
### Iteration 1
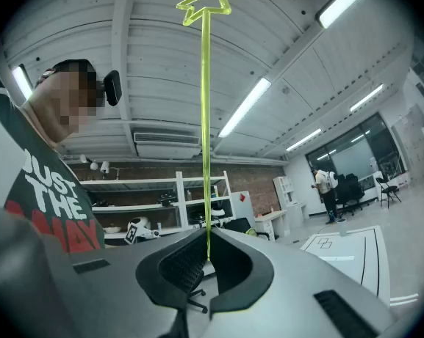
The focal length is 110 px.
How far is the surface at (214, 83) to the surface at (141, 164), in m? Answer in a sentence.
The distance of the surface at (214, 83) from the surface at (141, 164) is about 2.27 meters.

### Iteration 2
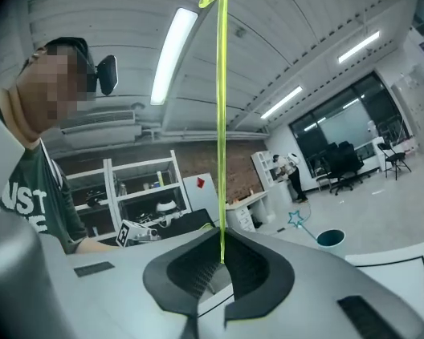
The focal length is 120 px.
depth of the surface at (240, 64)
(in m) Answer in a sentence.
From the lens, the surface at (240, 64) is about 1.59 meters away.
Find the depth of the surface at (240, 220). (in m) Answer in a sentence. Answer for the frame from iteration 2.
The surface at (240, 220) lies at roughly 2.28 meters from the camera.
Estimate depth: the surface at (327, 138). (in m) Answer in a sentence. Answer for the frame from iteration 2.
Relative to the camera, the surface at (327, 138) sits at a depth of 2.89 meters.
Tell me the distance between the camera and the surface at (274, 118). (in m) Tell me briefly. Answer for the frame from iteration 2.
The surface at (274, 118) sits 3.88 meters from the camera.
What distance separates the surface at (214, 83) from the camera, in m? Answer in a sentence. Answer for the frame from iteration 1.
Relative to the camera, the surface at (214, 83) sits at a depth of 1.42 meters.
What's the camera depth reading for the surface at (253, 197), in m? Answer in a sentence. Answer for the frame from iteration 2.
Measured from the camera, the surface at (253, 197) is 2.79 meters away.
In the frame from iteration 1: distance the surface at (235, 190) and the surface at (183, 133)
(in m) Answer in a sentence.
The segment joining the surface at (235, 190) and the surface at (183, 133) has a length of 2.11 meters.
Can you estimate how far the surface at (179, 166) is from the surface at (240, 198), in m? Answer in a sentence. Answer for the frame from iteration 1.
The surface at (240, 198) and the surface at (179, 166) are 1.67 meters apart.
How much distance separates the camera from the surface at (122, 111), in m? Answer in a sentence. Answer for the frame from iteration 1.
Judging by eye, the surface at (122, 111) is 1.29 meters from the camera.
